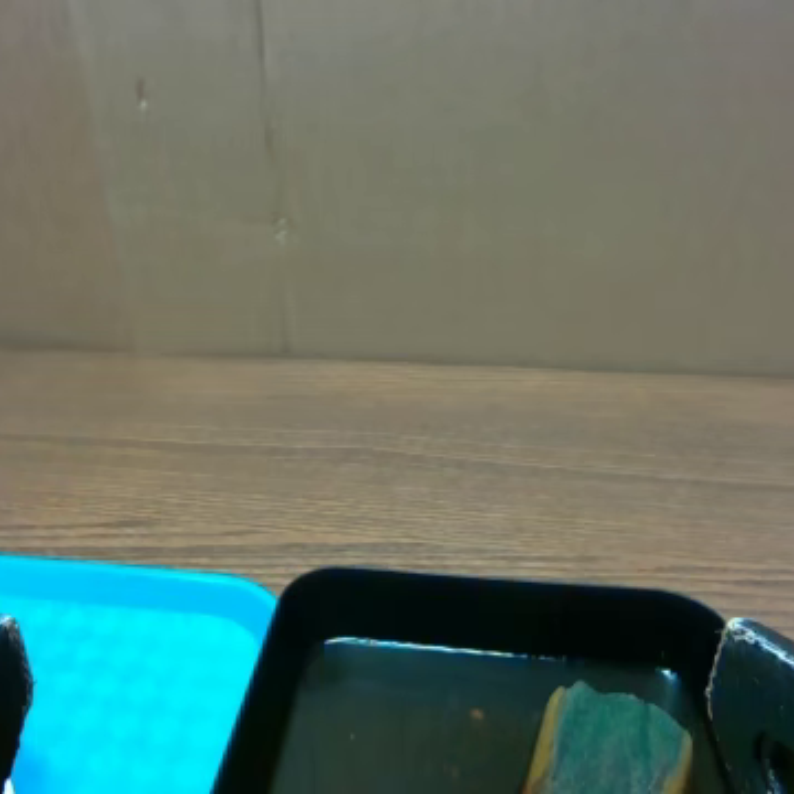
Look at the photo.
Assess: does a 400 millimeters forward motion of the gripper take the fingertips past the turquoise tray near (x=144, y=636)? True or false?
true
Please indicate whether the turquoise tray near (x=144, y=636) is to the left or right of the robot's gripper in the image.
left
